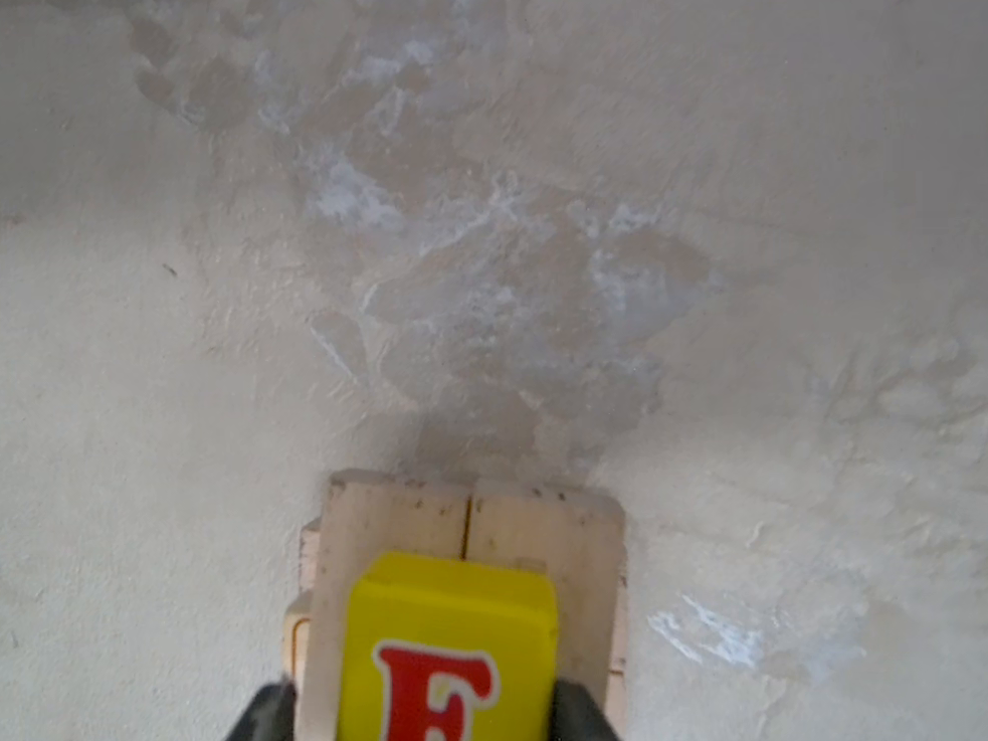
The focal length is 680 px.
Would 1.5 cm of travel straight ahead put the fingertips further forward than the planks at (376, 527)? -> No.
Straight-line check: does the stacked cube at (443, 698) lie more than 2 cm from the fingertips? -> No.
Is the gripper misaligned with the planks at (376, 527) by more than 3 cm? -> No.
